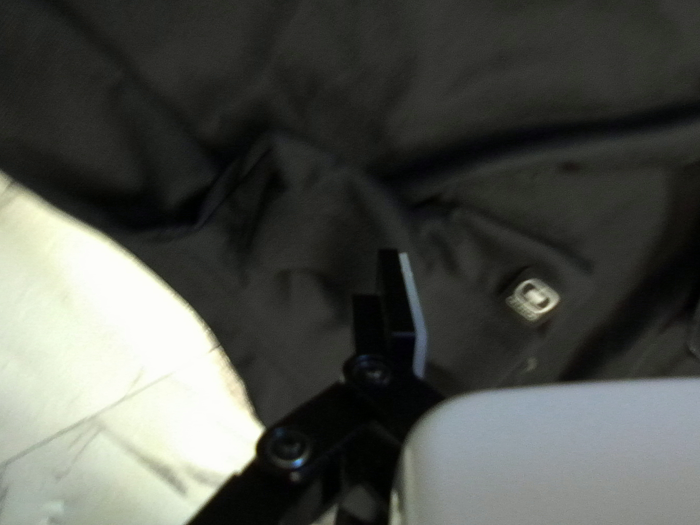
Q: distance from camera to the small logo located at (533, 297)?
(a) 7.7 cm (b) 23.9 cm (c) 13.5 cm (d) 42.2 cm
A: b
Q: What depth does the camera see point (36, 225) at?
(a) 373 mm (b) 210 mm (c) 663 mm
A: b
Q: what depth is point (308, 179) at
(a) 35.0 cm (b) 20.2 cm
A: b
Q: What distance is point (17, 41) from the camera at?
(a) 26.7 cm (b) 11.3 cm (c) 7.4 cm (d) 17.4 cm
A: d
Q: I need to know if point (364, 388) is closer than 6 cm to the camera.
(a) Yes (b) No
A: b
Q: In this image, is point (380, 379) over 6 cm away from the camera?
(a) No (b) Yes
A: b
